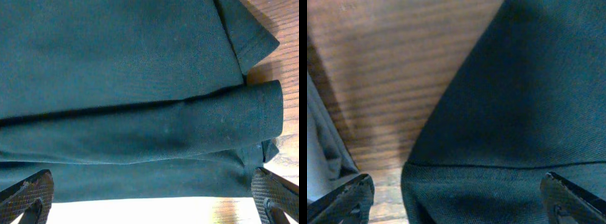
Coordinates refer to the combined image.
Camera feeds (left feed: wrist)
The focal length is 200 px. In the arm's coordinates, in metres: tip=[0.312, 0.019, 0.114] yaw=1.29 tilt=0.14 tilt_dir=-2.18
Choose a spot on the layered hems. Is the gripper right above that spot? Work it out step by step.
Layered hems: at (140, 130)
Going straight down, the gripper lands at: (166, 103)
Error right in the image: about -0.026 m
Error up in the image: about -0.028 m
Image right, in the arm's axes = (cos(yaw), sin(yaw)) = (cos(1.29), sin(1.29)) = (0.277, 0.961)
Image up, in the arm's axes = (-sin(yaw), cos(yaw)) = (-0.961, 0.277)
Move = error right * image right + error up * image up = -0.026 * (0.277, 0.961) + (-0.028) * (-0.961, 0.277) = (0.020, -0.033) m
Goal = tip + move = (0.312, 0.019) + (0.020, -0.033) = (0.332, -0.014) m
Distance to move = sqrt(0.020^2 + (-0.033)^2) = 0.039 m
Lined up (within 0.02 m)? 0.039 >= 0.02, so no
